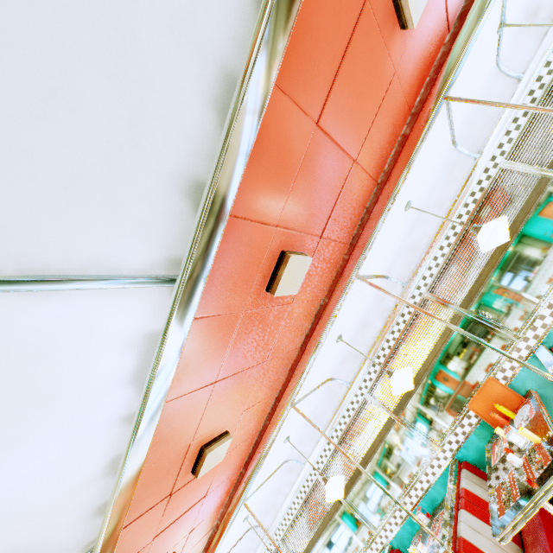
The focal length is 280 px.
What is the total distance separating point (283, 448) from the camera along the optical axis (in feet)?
15.6

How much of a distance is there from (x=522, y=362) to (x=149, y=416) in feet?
9.80

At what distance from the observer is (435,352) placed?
13.6 ft

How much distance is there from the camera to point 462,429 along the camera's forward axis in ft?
13.1

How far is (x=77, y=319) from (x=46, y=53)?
81 cm

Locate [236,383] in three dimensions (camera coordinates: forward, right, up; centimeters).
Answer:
(250, -36, -97)

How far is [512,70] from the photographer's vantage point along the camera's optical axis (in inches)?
139

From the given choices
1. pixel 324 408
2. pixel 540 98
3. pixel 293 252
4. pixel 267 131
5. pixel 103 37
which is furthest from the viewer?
pixel 324 408

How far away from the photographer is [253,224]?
5.51ft

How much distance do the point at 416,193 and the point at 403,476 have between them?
4414 millimetres

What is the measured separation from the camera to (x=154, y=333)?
53.2 inches

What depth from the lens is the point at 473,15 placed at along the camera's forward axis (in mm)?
2291

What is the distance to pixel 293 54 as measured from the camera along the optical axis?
1329mm

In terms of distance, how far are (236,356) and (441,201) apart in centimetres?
366

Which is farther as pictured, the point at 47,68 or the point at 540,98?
the point at 540,98

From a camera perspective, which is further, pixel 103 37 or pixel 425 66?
pixel 425 66

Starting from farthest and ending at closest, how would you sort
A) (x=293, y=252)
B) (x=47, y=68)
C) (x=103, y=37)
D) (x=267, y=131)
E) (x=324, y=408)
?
(x=324, y=408) → (x=293, y=252) → (x=267, y=131) → (x=103, y=37) → (x=47, y=68)

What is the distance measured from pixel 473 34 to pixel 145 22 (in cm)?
282

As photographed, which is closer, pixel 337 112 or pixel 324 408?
pixel 337 112

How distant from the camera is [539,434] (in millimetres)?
2744

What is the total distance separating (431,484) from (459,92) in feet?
17.3

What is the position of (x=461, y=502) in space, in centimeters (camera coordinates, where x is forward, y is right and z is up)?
(324, 217, -265)

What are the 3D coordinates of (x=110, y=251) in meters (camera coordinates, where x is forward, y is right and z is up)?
(1.01, -0.61, 0.09)
